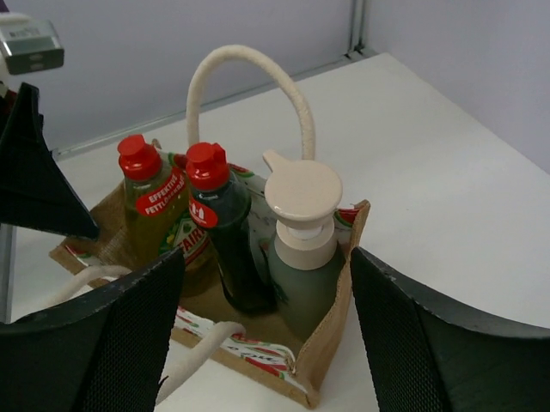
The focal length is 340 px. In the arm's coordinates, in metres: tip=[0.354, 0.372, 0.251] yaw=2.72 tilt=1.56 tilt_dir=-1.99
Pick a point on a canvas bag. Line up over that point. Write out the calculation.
Canvas bag: at (289, 365)
Where the gripper would land: (283, 378)
Gap right in the picture ≈ 0.007 m
Gap up in the picture ≈ -0.024 m, after correcting for the viewing angle (in raw pixels, the point is above the landing spot)
Picture right, in the arm's axes = (cos(yaw), sin(yaw)) = (cos(2.72), sin(2.72)) = (-0.912, 0.409)
Picture up, in the arm's axes = (-sin(yaw), cos(yaw)) = (-0.409, -0.912)
Move = gap right × picture right + gap up × picture up = 0.007 × (-0.912, 0.409) + (-0.024) × (-0.409, -0.912) = (0.003, 0.025) m
Target = tip + move = (0.354, 0.372) + (0.003, 0.025) = (0.357, 0.397) m
Distance to move = √(0.003² + 0.025²) = 0.025 m
Already lined up (within 0.02 m)? 0.025 ≥ 0.02, so no
